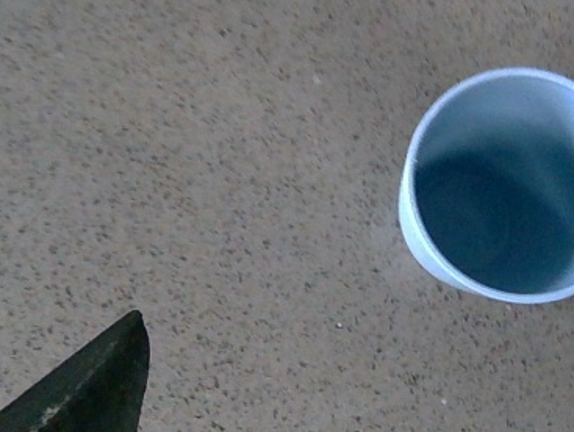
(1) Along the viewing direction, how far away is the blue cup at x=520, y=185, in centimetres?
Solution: About 28.3 centimetres.
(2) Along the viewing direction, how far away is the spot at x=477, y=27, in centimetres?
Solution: About 32.0 centimetres.
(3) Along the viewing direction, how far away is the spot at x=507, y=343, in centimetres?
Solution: About 29.2 centimetres.
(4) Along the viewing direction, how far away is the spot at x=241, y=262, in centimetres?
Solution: About 30.6 centimetres.
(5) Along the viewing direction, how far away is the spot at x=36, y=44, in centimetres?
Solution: About 33.2 centimetres.
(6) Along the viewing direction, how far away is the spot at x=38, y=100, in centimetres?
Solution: About 32.6 centimetres.
